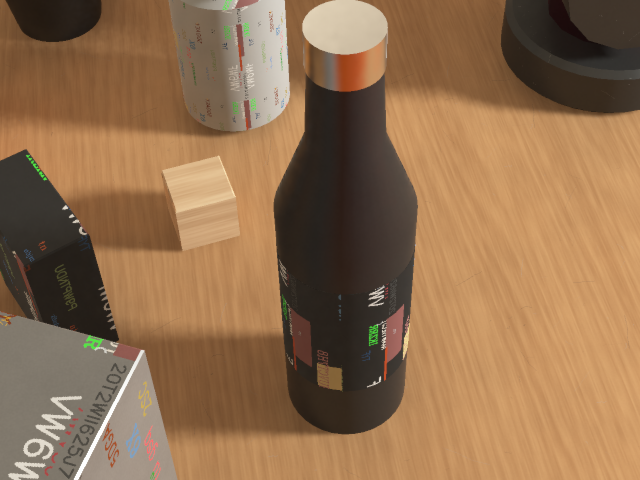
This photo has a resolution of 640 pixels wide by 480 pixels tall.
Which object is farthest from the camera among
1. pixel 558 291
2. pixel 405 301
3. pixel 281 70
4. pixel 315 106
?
pixel 281 70

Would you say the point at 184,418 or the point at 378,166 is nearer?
the point at 378,166

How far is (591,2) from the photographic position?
620mm

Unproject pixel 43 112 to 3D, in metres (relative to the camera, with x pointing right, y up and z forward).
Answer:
(-0.176, 0.081, 0.692)

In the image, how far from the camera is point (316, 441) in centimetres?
53.7

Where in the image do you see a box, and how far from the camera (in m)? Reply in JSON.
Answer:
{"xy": [49, 253], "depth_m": 0.504}

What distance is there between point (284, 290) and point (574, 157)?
258 millimetres

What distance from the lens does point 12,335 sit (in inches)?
14.16

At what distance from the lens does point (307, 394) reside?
20.60 inches

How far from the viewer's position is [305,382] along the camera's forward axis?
516 mm

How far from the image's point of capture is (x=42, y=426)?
0.337 m

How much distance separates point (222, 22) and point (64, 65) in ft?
0.537

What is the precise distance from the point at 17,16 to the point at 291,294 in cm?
36.3

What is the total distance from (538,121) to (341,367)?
0.260 meters

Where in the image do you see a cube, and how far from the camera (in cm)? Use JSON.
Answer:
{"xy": [201, 203], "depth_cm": 59.4}

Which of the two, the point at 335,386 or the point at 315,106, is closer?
the point at 315,106

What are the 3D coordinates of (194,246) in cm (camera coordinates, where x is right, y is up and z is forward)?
(-7.1, -0.4, 61.6)

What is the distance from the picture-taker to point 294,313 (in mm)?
479

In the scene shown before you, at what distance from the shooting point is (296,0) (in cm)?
76.0
